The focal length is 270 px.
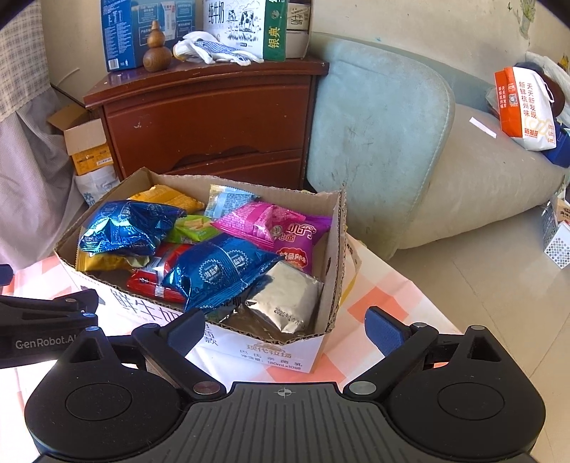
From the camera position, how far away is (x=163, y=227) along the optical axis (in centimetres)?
24.8

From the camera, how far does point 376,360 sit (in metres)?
0.241

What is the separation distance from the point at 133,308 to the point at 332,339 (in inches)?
7.75

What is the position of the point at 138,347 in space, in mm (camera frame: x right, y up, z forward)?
(-49, -34, 75)

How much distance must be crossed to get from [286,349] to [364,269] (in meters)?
0.171

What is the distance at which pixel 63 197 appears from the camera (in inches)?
20.08

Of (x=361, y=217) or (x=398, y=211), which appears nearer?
(x=398, y=211)

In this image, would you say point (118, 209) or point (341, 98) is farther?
point (341, 98)

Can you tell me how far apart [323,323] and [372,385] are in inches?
5.51

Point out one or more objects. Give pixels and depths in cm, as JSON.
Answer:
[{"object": "pale sofa", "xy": [385, 135], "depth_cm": 38.0}, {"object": "silver packet", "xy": [289, 294], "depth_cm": 22.8}]

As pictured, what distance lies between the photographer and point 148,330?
3.27 inches

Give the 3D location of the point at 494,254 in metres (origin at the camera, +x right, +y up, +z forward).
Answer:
(0.811, -0.032, 0.802)

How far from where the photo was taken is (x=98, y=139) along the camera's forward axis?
0.479 m

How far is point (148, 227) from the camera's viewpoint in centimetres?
22.1

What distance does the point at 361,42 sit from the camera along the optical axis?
0.750 meters

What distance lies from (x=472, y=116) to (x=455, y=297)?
78.3 centimetres

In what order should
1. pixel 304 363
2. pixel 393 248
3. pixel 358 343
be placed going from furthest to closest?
pixel 393 248 > pixel 358 343 > pixel 304 363

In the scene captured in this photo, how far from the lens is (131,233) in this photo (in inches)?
7.99
